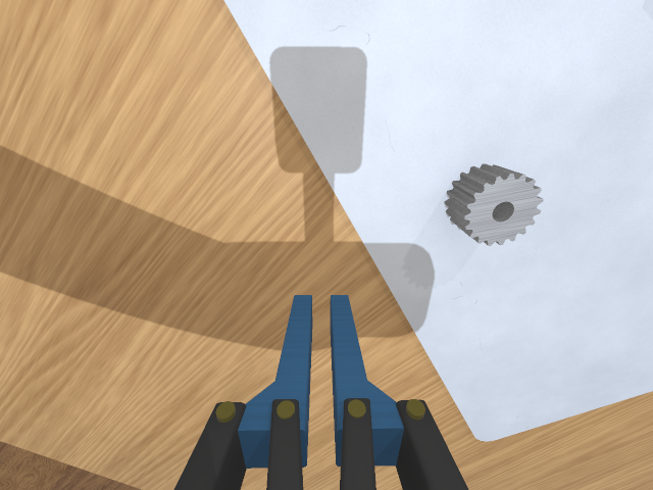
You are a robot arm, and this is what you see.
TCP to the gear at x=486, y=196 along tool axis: 2.0 centimetres.
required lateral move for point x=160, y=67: Left.
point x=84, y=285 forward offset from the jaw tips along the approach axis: 4.5 centimetres.
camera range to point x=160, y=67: 11.7 centimetres.
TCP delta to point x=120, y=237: Left: 11.1 centimetres, up: 1.6 centimetres, forward: 4.4 centimetres.
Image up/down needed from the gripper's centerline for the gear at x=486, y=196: Up.
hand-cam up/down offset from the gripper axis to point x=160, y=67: Up: 9.6 centimetres.
